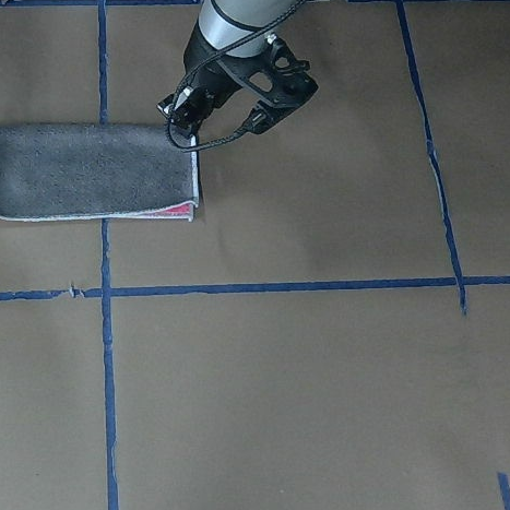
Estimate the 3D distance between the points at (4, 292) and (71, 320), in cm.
8.2
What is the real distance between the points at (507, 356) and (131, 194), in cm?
45.1
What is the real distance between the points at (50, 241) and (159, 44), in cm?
30.2
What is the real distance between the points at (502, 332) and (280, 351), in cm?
25.3
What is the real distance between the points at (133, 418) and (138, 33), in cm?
48.6
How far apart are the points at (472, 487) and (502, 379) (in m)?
0.123
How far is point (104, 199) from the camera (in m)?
0.874
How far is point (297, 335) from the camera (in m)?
0.820
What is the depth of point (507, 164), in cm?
92.3
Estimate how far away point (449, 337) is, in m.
0.834
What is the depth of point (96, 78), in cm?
95.0
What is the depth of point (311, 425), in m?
0.786
